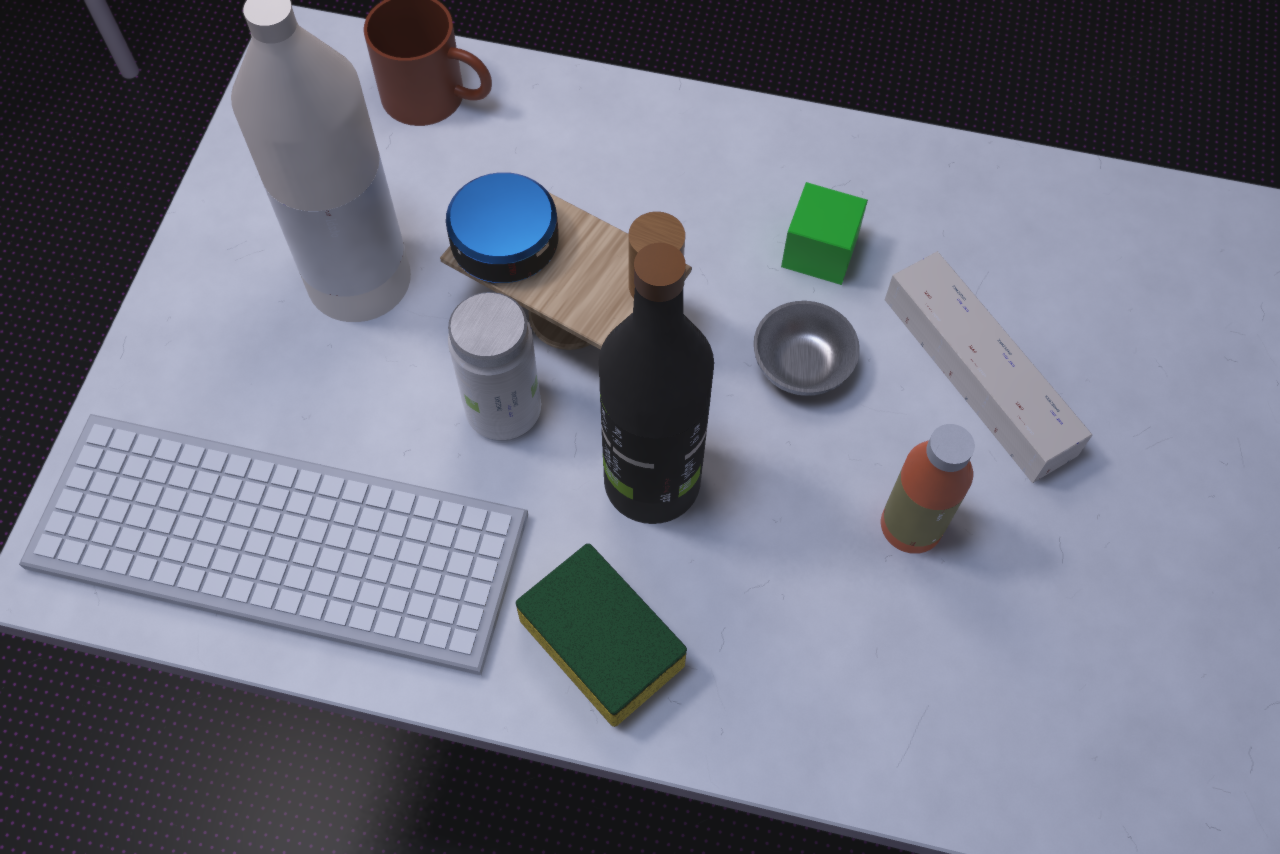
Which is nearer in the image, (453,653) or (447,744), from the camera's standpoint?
(453,653)

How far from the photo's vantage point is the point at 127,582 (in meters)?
0.970

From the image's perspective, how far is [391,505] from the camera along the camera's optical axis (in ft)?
3.267

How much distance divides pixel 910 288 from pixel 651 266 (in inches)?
14.61

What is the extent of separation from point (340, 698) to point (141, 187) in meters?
1.317

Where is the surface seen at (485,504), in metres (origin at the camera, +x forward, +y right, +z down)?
(1.000, -0.118, 0.059)

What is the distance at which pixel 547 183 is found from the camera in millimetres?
1153

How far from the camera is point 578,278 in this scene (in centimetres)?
101.3

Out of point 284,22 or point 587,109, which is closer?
point 284,22

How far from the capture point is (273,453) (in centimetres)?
103.3

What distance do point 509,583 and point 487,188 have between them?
30.3cm

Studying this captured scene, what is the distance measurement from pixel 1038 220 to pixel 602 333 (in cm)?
41.7

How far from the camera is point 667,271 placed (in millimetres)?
754

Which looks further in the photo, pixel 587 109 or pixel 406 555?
pixel 587 109

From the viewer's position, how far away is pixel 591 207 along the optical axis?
1.142 meters

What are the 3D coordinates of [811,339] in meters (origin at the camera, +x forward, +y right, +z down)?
(1.078, 0.141, -0.072)

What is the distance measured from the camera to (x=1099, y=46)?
7.031 feet
